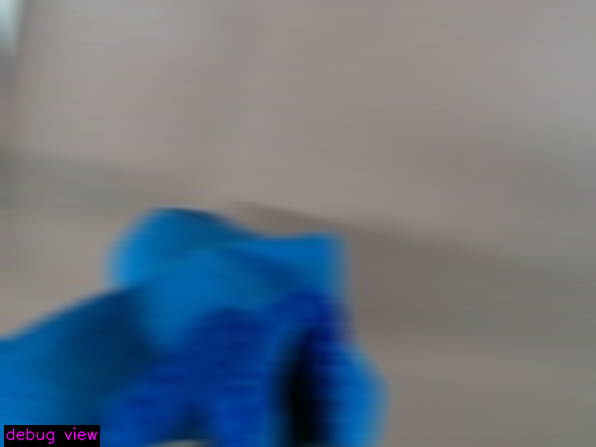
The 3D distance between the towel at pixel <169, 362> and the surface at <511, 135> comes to 35.1 cm.
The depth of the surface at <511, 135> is 45.5 cm.
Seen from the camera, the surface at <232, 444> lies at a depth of 13.6 cm.
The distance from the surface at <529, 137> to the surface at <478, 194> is 4.6 cm.
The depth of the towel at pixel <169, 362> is 14.8 cm.
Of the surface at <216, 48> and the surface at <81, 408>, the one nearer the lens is the surface at <81, 408>.
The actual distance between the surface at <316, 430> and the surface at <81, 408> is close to 5.7 cm.
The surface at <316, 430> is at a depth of 15.6 cm.
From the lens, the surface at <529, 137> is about 45.5 cm away.
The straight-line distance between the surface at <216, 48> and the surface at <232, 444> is 33.7 cm.
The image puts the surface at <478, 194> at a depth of 46.3 cm.
